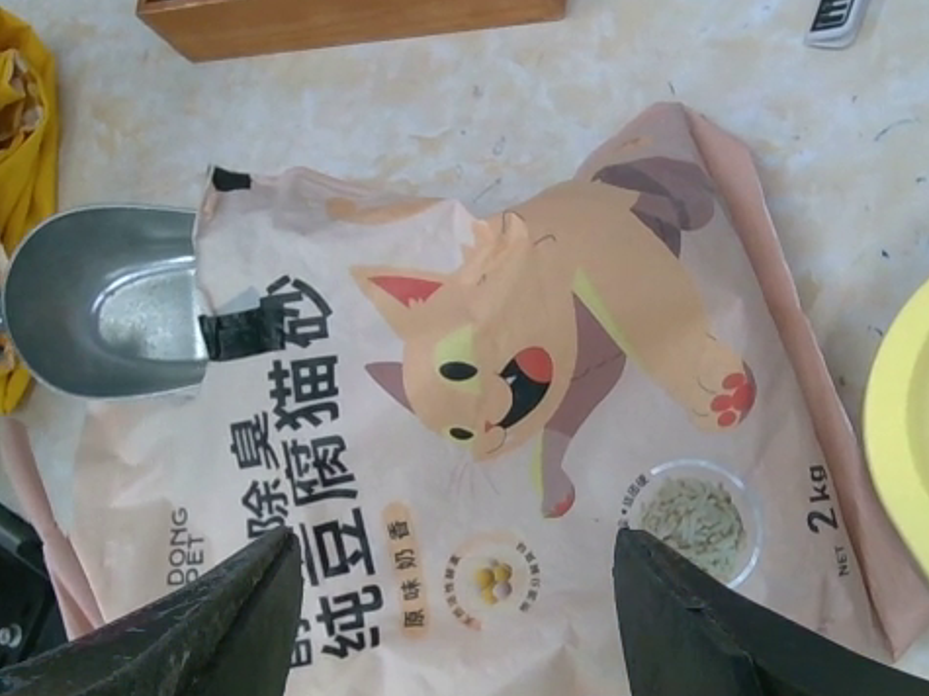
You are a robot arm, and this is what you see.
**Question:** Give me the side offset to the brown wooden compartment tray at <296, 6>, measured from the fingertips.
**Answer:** Left 100mm.

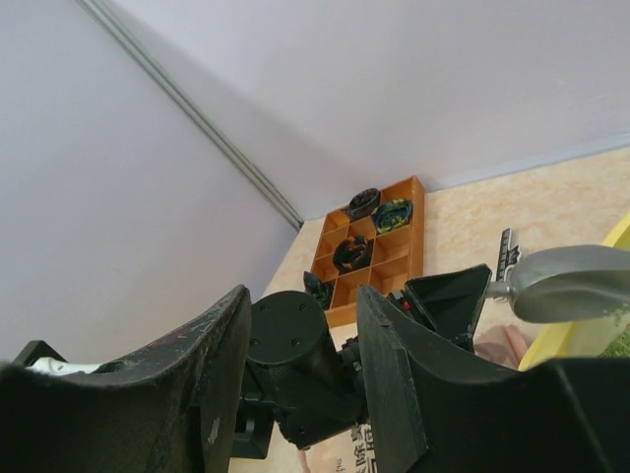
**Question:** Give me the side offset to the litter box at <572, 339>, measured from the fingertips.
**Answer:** Right 273mm.

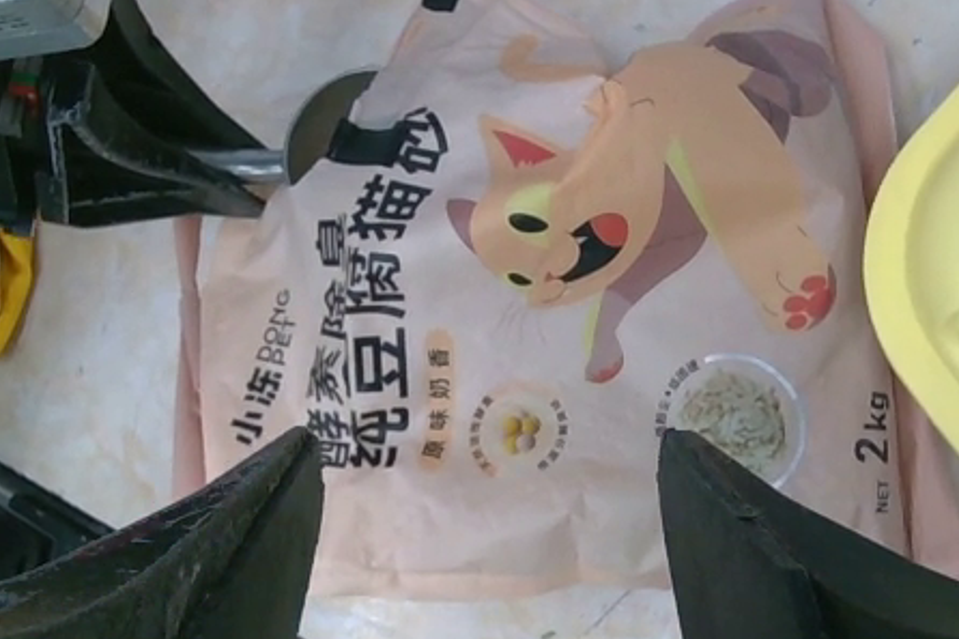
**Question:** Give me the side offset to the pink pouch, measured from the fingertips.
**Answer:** Right 13mm.

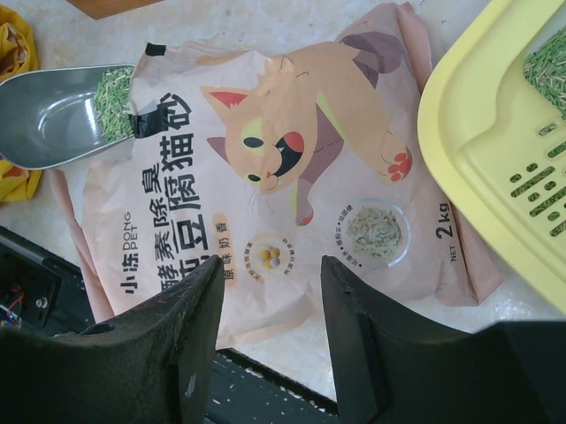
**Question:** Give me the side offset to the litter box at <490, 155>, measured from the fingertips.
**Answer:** Right 116mm.

